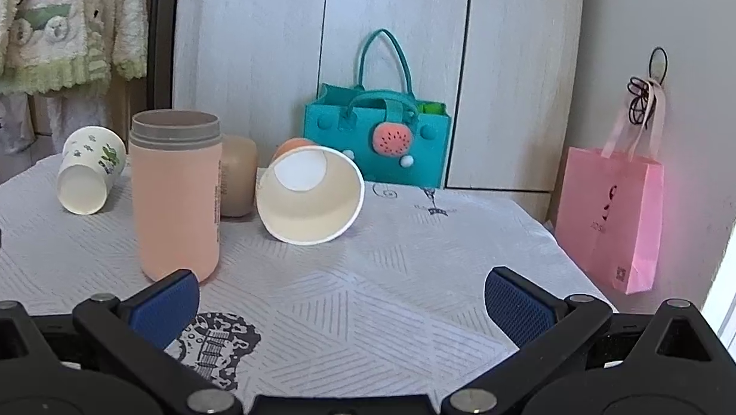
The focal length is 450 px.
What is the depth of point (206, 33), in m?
0.947
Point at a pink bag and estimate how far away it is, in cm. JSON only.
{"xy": [609, 222], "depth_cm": 77.9}
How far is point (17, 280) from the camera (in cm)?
24.1
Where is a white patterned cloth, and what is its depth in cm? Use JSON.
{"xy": [394, 275], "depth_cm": 32.5}
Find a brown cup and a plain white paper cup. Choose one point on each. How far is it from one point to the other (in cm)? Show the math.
Brown cup: pixel (239, 183), depth: about 36.6 cm
Plain white paper cup: pixel (308, 195), depth: about 36.8 cm
Offset across the image: about 5.8 cm
Depth offset = 36.8 - 36.6 = 0.2 cm
Total distance = sqrt(offset across the image^2 + depth offset^2) = sqrt(5.8^2 + 0.2^2) = 5.8 cm
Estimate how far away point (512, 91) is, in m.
1.053
